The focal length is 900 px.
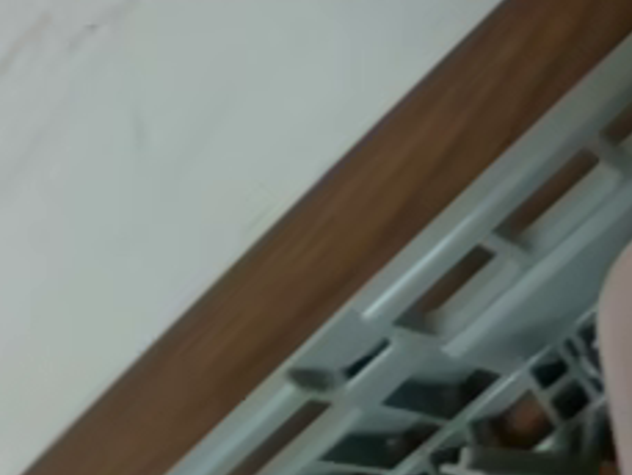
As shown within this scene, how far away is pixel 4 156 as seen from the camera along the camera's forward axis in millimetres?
350

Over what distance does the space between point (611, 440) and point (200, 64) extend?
7.90 inches

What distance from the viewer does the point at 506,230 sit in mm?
248

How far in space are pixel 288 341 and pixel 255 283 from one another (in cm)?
3.6

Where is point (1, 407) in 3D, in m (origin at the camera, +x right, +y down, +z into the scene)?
(-0.146, 0.082, 0.457)

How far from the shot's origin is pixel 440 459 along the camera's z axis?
31.5 cm

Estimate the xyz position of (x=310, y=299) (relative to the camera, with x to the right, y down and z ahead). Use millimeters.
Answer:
(-1, 27, 400)

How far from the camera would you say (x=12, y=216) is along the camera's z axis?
1.221 ft

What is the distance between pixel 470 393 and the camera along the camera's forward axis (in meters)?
0.31

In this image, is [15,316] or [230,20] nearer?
[230,20]

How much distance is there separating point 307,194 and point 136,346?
0.393 ft

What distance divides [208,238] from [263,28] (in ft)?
0.36

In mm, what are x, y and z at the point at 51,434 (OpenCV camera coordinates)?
(-133, 103, 490)

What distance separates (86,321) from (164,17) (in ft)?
0.53

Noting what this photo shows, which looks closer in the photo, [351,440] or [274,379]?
[274,379]

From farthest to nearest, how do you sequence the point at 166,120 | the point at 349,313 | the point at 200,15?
the point at 166,120 → the point at 200,15 → the point at 349,313

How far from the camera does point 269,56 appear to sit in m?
0.36

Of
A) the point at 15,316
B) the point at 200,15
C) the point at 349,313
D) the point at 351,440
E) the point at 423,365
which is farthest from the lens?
the point at 15,316

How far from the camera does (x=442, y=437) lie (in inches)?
12.28

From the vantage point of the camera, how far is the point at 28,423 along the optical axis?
47.5 cm

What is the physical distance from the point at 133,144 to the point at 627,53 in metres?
0.21

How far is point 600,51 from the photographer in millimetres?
335
